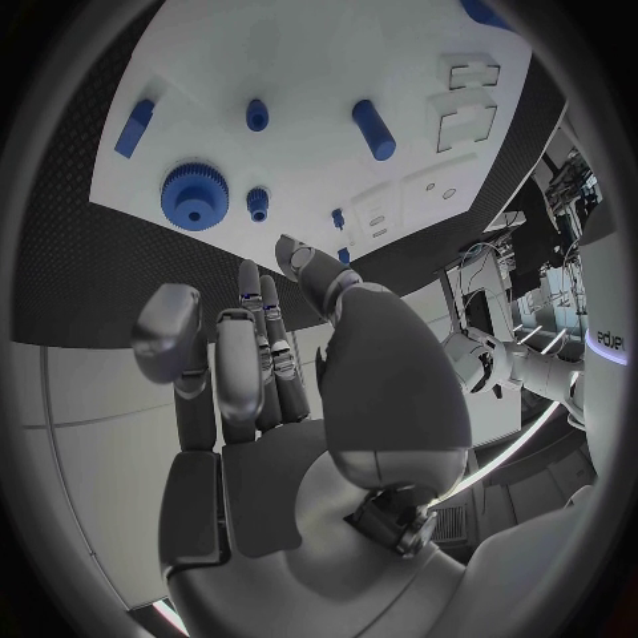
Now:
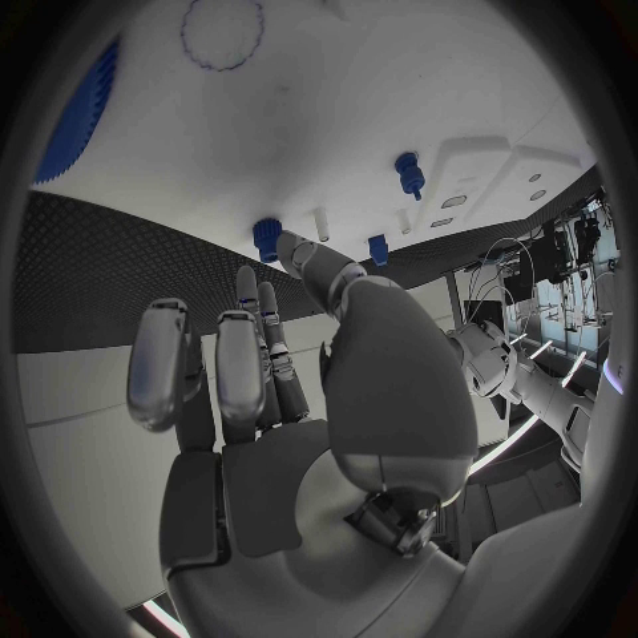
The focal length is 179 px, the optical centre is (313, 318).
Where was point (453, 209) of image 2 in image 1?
[380, 224]
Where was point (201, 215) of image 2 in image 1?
[245, 250]
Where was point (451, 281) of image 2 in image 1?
[444, 280]
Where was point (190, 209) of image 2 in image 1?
[241, 247]
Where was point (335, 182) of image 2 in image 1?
[303, 229]
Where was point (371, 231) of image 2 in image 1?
[336, 248]
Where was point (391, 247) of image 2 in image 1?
[358, 255]
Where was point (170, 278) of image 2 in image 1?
[220, 284]
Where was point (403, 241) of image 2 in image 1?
[364, 249]
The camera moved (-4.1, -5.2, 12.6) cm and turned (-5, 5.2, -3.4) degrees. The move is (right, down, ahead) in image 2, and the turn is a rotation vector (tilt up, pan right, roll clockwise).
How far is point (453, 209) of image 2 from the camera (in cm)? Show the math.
Same point in image 1: (380, 224)
Lens distortion: too large to triangulate
Depth ≈ 12.8 cm
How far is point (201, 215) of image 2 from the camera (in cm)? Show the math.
Same point in image 1: (245, 250)
Lens distortion: too large to triangulate
Depth ≈ 8.9 cm
